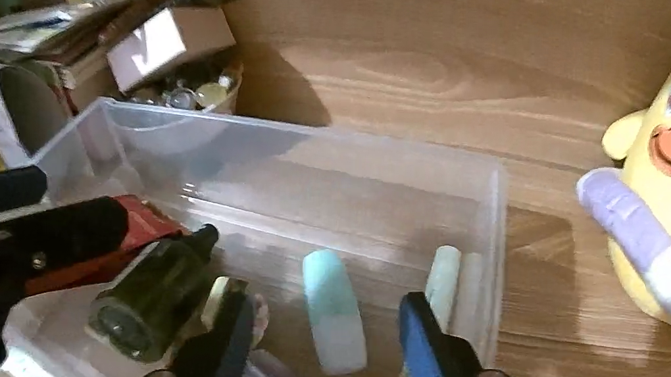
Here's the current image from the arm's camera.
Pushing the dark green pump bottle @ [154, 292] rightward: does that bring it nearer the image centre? yes
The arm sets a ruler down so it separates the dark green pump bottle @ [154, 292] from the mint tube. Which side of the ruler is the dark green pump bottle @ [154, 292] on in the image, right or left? left
